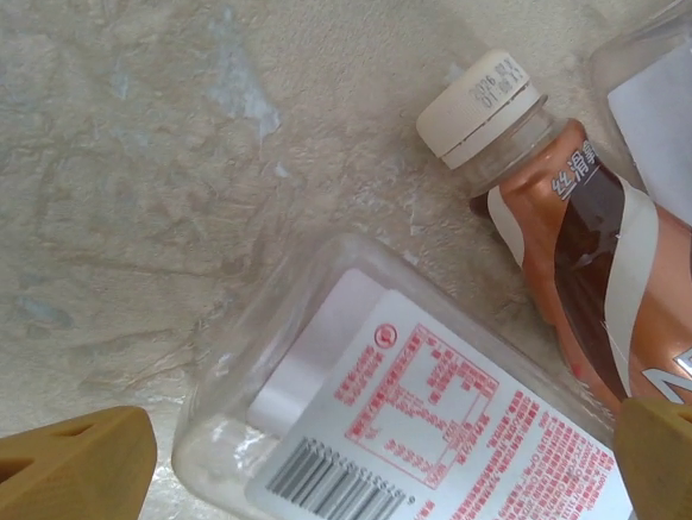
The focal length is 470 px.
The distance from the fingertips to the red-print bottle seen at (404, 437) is 0.8 centimeters.
